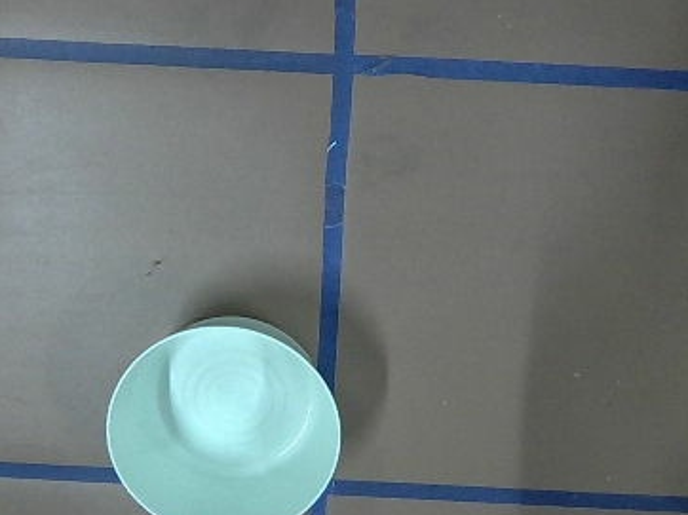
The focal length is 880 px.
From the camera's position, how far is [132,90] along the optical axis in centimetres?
44.4

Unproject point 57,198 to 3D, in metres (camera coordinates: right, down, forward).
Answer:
(-0.150, -0.031, 0.461)

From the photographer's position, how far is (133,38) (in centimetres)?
43.7

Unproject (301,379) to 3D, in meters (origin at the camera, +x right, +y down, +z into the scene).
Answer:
(-0.023, 0.066, 0.486)

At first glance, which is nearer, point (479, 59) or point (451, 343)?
point (479, 59)

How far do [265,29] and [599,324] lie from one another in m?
0.235

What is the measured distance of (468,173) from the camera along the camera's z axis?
1.494ft

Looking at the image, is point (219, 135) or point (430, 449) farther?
point (430, 449)

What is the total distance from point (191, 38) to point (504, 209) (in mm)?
182

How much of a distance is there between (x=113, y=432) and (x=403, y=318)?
0.532ft

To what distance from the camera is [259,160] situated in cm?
45.4

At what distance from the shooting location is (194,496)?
0.482m

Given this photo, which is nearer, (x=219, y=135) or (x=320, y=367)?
(x=219, y=135)

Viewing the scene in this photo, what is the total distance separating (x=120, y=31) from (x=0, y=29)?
0.197ft

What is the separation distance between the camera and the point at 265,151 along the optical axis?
1.485 feet

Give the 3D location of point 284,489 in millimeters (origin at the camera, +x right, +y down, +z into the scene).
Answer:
(-32, 125, 480)

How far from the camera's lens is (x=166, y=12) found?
43.3 centimetres

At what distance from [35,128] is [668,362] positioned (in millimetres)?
358

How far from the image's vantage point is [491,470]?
0.505 m

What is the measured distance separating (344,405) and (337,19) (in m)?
0.209

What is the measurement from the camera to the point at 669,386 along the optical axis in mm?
490
